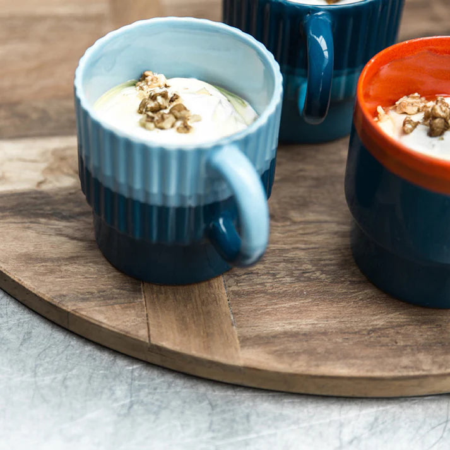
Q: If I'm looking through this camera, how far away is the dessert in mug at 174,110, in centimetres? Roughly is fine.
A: The depth is 48 centimetres.
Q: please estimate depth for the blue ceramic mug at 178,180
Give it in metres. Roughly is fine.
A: The camera is 0.46 metres from the blue ceramic mug at 178,180.
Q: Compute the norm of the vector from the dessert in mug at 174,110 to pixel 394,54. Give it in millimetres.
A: Close to 103 millimetres.
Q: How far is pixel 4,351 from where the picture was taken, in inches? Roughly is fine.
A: It's about 20 inches away.
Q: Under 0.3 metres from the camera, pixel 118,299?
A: No.
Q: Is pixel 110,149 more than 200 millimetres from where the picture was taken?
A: Yes.
